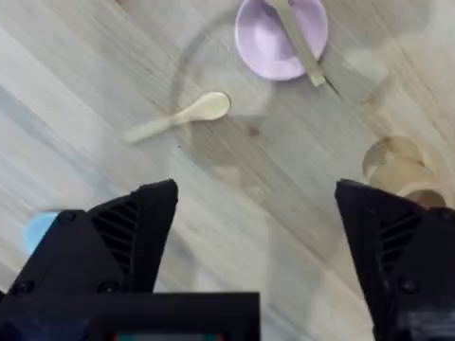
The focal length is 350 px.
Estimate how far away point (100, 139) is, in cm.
34.8
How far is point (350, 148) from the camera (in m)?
0.34
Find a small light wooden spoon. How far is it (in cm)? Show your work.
Pixel: (209, 108)
Endpoints: (130, 130), (230, 101)
Apparent size = sqrt((230 - 130)^2 + (130 - 101)^2) = 104 px
True size ≈ 10.4 cm
Depth = focal length * true size / apparent size = 350 * 10.4 / 104 = 35.0 cm
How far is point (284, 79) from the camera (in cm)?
31.1
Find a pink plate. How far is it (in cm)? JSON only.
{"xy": [265, 48], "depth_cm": 30.6}
